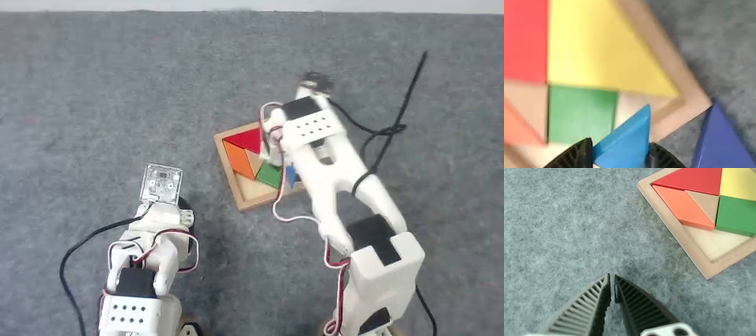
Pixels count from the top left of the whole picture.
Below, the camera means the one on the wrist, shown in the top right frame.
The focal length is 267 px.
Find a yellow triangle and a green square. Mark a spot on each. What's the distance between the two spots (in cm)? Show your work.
Yellow triangle: pixel (594, 43), depth ~ 13.4 cm
Green square: pixel (581, 114), depth ~ 15.1 cm
Offset in the image plane ~ 3.7 cm
Depth offset = 15.1 - 13.4 = 1.7 cm
Straight-line distance = sqrt(offset in the image plane**2 + depth offset**2) = sqrt(3.7**2 + 1.7**2) = 4.1 cm
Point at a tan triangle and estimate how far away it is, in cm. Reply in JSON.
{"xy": [523, 99], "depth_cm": 15.3}
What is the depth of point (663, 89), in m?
0.140
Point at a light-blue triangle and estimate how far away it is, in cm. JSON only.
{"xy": [624, 147], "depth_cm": 11.1}
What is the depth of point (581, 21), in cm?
13.1
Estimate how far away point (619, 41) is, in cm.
13.3
